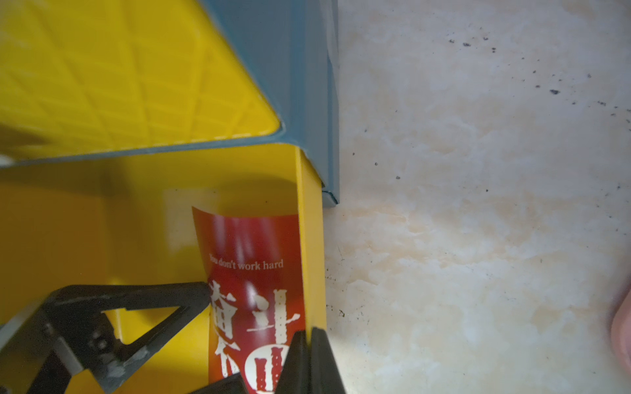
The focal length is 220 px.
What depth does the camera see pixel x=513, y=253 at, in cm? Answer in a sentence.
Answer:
The camera is separated from pixel x=513, y=253 by 18.1 cm.
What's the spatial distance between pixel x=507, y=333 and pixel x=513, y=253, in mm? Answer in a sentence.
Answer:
The segment joining pixel x=507, y=333 and pixel x=513, y=253 has a length of 59 mm.
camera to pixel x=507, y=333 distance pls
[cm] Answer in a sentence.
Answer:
The distance from the camera to pixel x=507, y=333 is 17.7 cm.
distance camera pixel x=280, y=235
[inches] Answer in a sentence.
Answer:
The depth of pixel x=280, y=235 is 4.5 in.
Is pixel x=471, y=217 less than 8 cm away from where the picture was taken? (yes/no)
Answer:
No.
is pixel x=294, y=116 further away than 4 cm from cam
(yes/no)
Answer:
Yes.
